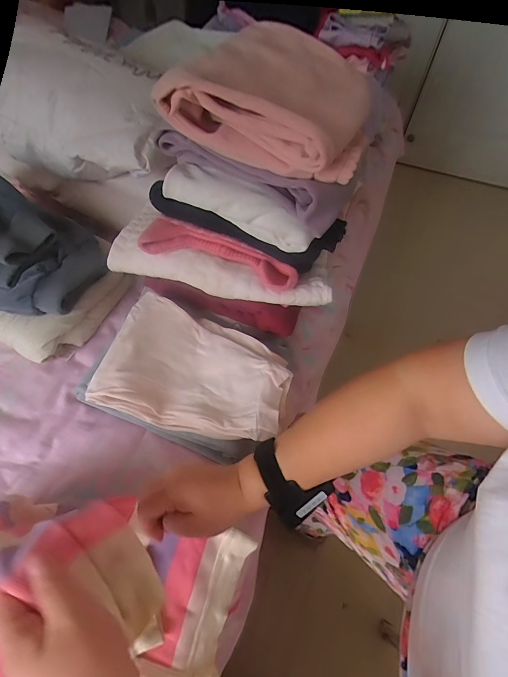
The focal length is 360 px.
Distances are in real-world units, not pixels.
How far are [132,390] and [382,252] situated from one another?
1440 mm

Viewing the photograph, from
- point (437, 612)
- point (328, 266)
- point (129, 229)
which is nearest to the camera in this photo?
point (437, 612)

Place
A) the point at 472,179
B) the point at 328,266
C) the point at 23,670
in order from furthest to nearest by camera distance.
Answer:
the point at 472,179 → the point at 328,266 → the point at 23,670

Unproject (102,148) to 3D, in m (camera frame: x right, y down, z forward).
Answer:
(-0.223, -0.279, 0.526)

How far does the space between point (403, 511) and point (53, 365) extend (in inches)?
20.58

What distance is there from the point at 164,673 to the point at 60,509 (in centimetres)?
19.9

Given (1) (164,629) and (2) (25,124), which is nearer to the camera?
(1) (164,629)

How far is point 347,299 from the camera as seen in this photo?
0.77 m

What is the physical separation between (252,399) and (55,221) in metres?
0.40

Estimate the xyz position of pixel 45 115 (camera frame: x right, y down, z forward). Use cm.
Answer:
(-31.7, -33.9, 54.2)

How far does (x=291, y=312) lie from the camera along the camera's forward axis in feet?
1.61

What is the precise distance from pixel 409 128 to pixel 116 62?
1.37 metres

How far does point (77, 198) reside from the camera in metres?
0.65

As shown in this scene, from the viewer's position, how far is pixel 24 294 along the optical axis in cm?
47.4

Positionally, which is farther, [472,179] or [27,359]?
[472,179]

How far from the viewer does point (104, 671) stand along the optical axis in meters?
0.22

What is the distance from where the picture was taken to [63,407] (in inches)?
19.91

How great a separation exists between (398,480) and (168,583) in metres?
0.29

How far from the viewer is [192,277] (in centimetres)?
47.8

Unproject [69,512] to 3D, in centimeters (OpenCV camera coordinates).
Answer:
(-20.7, 19.4, 39.9)

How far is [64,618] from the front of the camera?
0.749 ft

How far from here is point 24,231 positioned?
0.48 metres
